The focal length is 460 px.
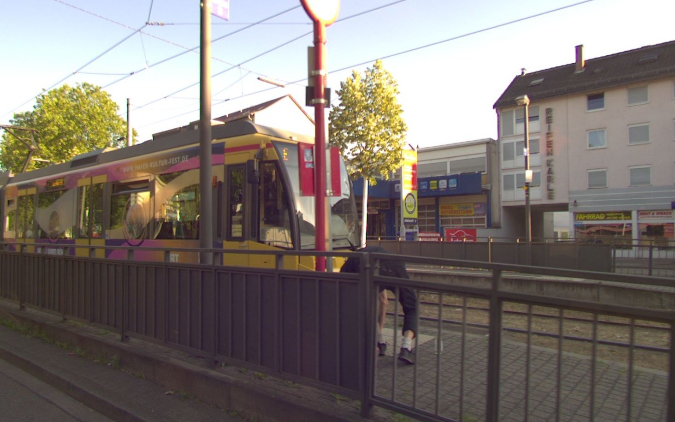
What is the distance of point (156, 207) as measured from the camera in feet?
28.6

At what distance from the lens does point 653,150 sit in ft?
107

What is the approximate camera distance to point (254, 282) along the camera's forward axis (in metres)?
7.29

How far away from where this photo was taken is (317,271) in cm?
706

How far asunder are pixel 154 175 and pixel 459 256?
7802 millimetres

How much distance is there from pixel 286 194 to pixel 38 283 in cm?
366

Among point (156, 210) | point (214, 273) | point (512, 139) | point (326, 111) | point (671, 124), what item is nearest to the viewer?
point (326, 111)

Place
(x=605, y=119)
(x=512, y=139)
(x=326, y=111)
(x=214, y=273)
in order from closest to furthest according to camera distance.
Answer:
(x=326, y=111)
(x=214, y=273)
(x=605, y=119)
(x=512, y=139)

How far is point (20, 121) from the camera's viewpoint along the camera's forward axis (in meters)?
44.5

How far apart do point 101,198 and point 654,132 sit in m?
35.0

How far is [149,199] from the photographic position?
29.1 feet

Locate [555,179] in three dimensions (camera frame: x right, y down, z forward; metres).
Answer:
(16.17, -2.32, 36.19)

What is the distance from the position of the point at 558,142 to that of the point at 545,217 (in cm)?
1460

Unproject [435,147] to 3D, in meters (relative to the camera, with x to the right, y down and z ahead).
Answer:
(8.32, -5.35, 40.94)

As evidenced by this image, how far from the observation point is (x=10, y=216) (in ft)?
45.8

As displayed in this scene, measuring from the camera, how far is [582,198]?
115 feet

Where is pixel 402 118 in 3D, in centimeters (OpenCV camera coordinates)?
(204, -288, 1507)

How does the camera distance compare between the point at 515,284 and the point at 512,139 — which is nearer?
the point at 515,284

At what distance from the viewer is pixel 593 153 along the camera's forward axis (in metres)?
34.8

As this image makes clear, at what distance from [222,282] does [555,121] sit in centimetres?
3481

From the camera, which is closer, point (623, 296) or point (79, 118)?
point (623, 296)

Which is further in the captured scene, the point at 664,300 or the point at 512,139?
the point at 512,139

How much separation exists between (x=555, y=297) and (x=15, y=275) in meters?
9.97
